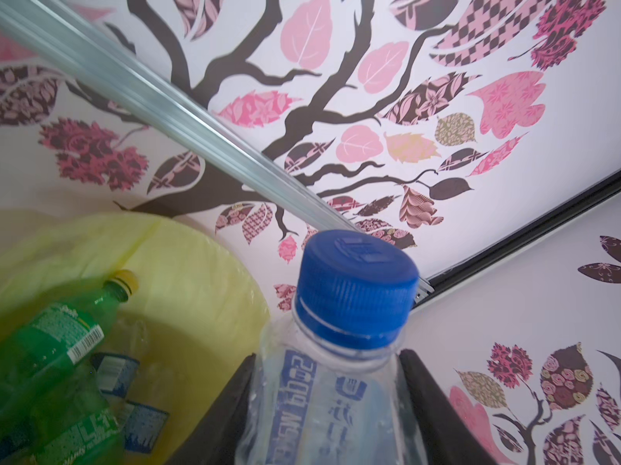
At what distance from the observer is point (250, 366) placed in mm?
81

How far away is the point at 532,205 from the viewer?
542 millimetres

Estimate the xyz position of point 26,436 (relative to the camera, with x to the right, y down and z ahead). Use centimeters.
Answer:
(-25.1, 16.9, 25.5)

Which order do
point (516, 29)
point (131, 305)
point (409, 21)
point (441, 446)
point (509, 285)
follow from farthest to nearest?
point (509, 285)
point (131, 305)
point (516, 29)
point (409, 21)
point (441, 446)

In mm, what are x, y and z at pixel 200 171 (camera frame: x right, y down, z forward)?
(-131, -69, 319)

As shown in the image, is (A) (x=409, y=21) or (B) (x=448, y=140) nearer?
(A) (x=409, y=21)

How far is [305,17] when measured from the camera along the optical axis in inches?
8.69

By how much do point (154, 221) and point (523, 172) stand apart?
23.29 inches

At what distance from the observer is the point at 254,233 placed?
0.426m

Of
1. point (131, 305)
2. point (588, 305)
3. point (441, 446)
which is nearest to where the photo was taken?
point (441, 446)

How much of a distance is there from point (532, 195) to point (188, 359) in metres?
0.697

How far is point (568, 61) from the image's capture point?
30.2 centimetres

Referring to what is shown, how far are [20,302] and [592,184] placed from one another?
959mm

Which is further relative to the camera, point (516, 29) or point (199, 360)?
point (199, 360)

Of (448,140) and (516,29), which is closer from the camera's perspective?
(516,29)

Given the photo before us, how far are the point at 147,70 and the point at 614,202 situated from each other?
0.867 meters

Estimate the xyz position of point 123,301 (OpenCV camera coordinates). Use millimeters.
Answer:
(-224, 76, 330)

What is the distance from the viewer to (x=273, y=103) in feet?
0.894

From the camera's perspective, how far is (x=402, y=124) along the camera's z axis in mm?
323

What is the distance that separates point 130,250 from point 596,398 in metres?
0.809

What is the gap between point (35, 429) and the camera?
0.847ft

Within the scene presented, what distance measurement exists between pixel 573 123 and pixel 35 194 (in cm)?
73.4

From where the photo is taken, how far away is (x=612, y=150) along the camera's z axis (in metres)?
0.464
